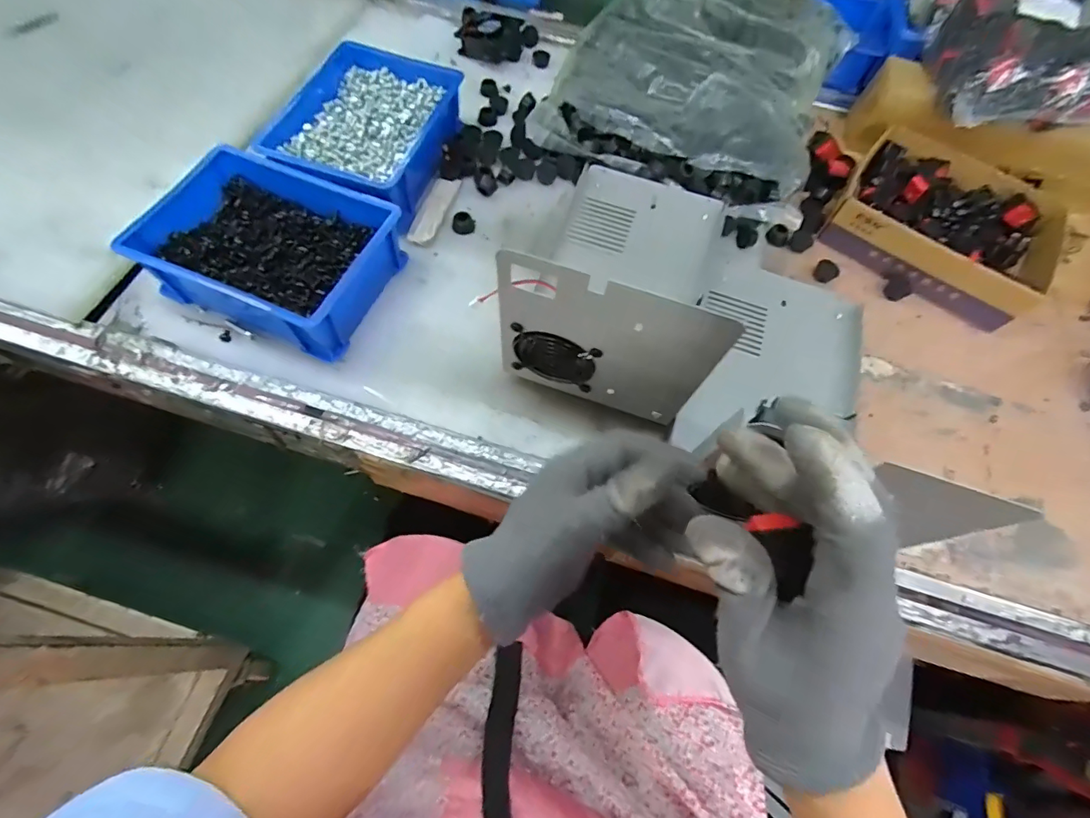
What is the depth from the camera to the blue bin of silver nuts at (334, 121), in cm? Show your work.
Opposite edges: (257, 135), (413, 220)
Real size across the line of sight ≈ 19.5 cm
Apparent size = √((413 − 257)² + (220 − 135)²) = 178 px
Focal length ≈ 480 px
Depth = focal length × real size / apparent size = 480 × 19.5 / 178 = 52.6 cm
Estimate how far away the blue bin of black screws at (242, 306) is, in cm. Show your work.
Opposite edges: (154, 203), (380, 293)
Real size across the line of sight ≈ 22.6 cm
Apparent size = √((380 − 154)² + (293 − 203)²) = 243 px
Depth = focal length × real size / apparent size = 480 × 22.6 / 243 = 44.6 cm
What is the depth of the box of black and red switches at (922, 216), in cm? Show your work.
Opposite edges: (852, 174), (1050, 284)
Real size across the line of sight ≈ 25.2 cm
Apparent size = √((1050 − 852)² + (284 − 174)²) = 227 px
Depth = focal length × real size / apparent size = 480 × 25.2 / 227 = 53.3 cm
